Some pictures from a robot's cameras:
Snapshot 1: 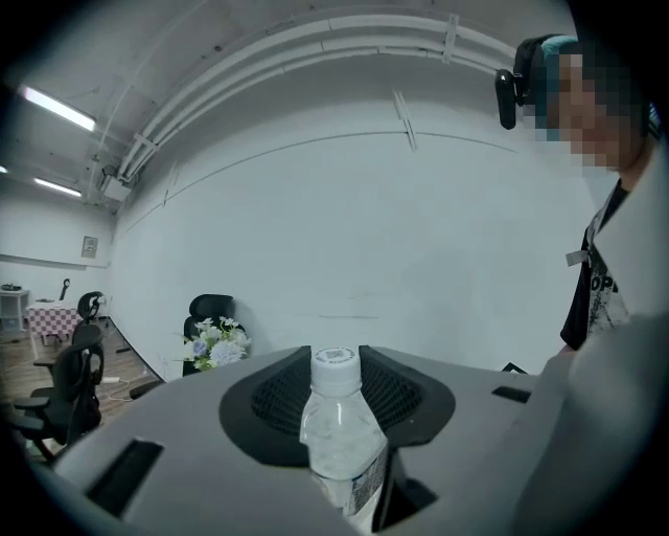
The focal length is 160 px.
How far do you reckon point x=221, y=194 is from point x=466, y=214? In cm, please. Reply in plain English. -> Looks like 166 centimeters.
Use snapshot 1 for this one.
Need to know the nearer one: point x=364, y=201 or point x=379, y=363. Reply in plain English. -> Point x=379, y=363, I think.
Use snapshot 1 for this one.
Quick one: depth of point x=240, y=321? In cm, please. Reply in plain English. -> Roughly 88 centimeters from the viewpoint.
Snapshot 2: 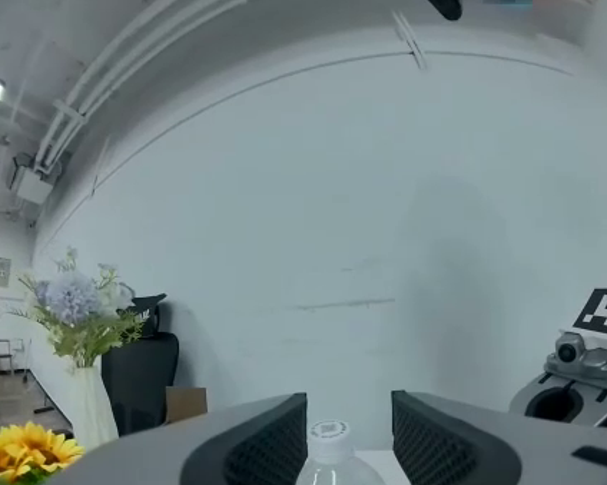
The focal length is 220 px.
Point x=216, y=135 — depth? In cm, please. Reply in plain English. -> I'd estimate 104 centimeters.
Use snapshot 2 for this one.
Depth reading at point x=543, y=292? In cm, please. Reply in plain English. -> It's 37 centimeters away.
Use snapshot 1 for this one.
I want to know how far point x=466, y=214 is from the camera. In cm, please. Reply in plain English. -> 67 centimeters or so.
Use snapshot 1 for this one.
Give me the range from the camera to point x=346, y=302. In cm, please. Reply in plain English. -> It's about 75 centimeters away.
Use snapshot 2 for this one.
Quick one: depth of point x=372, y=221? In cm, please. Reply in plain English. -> Roughly 62 centimeters from the viewpoint.
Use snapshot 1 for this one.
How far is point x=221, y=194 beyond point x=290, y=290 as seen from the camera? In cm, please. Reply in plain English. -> It's 20 centimeters deeper.
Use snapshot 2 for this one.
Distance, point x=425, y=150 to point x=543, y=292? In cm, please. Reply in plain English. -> Looks like 57 centimeters.
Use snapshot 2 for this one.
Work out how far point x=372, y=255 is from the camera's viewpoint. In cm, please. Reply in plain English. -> Close to 58 centimeters.
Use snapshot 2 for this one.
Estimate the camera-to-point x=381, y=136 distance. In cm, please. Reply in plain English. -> I'd estimate 70 centimeters.
